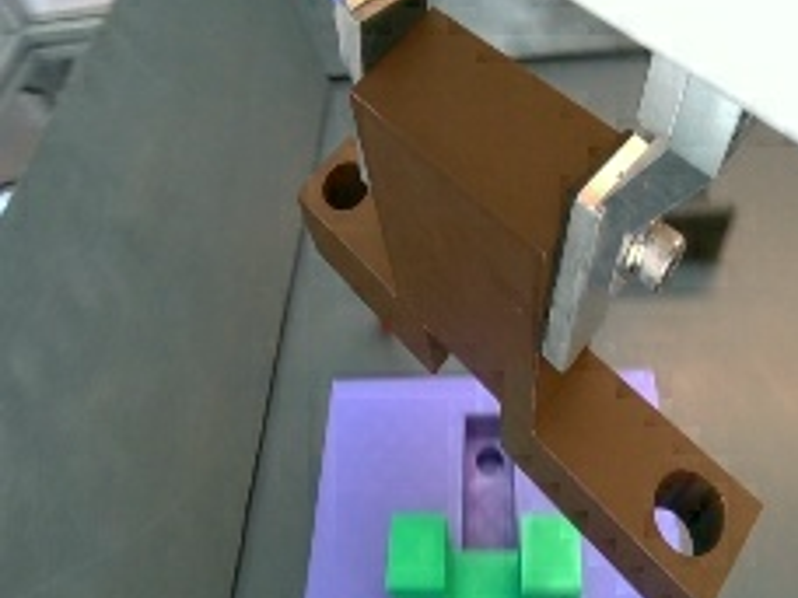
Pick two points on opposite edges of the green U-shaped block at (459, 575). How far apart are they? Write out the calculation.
True size ≈ 9.9 cm
Edge pixels: (386, 575), (579, 575)
Size in the image = 579 - 386 = 193 px
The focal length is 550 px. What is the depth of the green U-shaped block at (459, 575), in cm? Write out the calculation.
Distance = focal length × true size / size in the image = 550 × 9.9 / 193 = 28.2 cm
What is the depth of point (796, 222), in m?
0.490
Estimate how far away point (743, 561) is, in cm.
37.1
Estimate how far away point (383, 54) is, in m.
0.151
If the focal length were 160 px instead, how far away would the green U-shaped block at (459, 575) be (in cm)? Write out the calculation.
Distance = focal length × true size / size in the image = 160 × 9.9 / 193 = 8.2 cm
